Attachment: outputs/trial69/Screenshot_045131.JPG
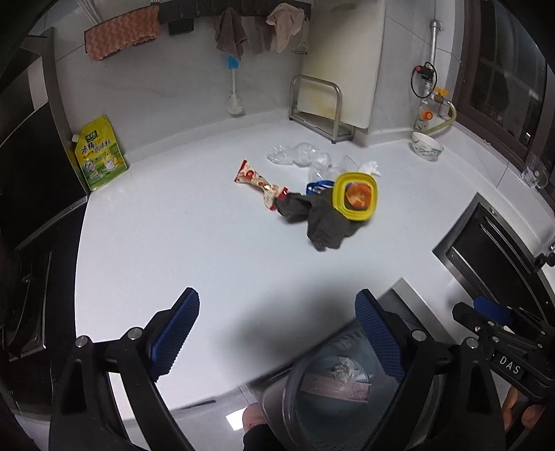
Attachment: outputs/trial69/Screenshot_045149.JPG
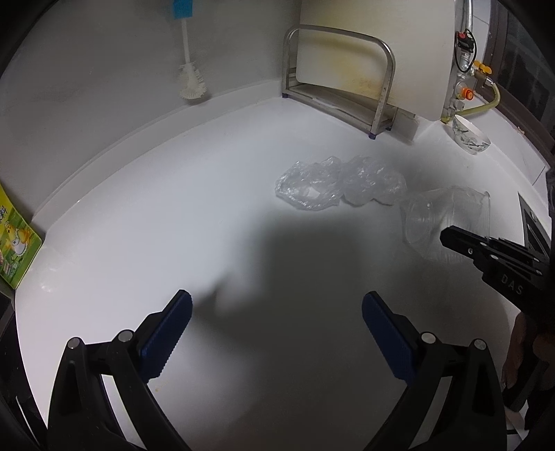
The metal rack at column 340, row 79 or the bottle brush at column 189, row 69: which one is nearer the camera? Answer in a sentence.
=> The bottle brush is the nearer one.
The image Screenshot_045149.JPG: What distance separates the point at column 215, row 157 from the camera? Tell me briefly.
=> 260mm.
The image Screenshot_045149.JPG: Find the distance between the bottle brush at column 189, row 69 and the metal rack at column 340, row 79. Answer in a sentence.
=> They're about 240mm apart.
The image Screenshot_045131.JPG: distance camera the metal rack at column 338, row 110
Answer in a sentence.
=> It's about 459mm away.
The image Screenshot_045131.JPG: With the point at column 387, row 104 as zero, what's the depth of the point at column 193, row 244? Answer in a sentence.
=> I'd say -175mm.
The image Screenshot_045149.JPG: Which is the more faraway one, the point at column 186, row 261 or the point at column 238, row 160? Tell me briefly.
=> Farther: the point at column 238, row 160
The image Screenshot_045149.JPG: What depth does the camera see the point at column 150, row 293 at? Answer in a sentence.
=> I'd estimate 159mm.
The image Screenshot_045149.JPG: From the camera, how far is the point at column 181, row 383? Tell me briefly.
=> 120mm, roughly.
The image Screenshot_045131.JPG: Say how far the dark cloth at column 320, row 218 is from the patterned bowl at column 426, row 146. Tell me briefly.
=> Straight line: 498mm.
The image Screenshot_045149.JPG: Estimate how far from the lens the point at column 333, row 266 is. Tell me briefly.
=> Maybe 179mm.
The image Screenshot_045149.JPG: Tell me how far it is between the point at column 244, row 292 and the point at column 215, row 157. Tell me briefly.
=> 184mm
